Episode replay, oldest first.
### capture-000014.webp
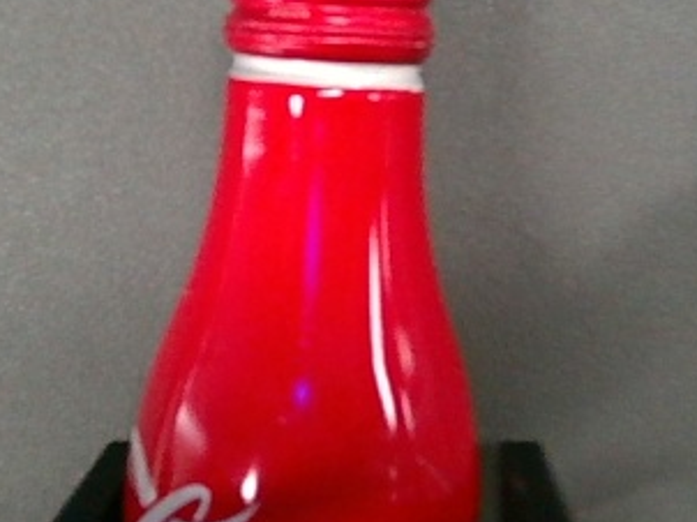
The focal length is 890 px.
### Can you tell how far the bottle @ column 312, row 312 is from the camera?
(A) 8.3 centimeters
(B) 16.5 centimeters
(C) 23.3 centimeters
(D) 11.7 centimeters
D

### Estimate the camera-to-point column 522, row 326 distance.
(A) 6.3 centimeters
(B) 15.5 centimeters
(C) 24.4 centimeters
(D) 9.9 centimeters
B

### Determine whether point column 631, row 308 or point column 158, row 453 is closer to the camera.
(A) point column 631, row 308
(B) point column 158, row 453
B

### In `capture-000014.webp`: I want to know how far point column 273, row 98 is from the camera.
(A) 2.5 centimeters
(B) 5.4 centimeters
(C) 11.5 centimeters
C

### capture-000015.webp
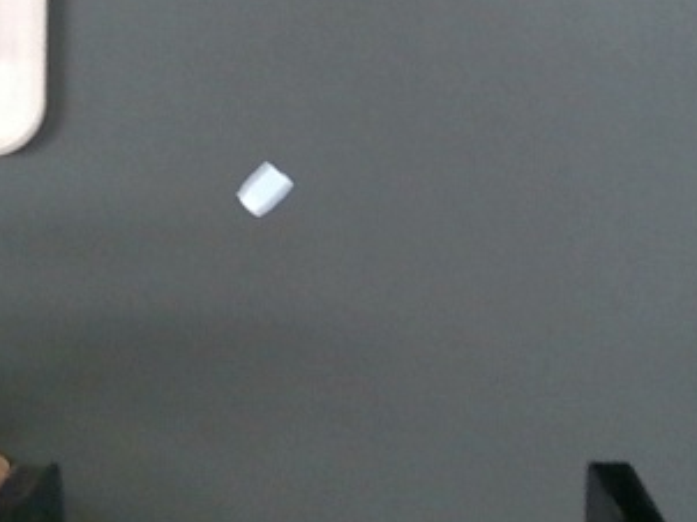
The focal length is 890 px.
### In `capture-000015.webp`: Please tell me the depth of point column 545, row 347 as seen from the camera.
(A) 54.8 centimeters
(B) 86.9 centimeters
A

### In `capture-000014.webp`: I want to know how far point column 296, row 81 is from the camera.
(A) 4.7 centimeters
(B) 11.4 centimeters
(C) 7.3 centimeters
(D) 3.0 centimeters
B

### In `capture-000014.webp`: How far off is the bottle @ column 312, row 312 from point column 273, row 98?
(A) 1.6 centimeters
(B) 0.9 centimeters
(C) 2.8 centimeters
C

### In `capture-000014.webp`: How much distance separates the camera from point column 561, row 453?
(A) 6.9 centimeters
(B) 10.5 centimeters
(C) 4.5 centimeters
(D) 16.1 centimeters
D

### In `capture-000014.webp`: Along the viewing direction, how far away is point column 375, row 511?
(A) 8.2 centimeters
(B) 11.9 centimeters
B

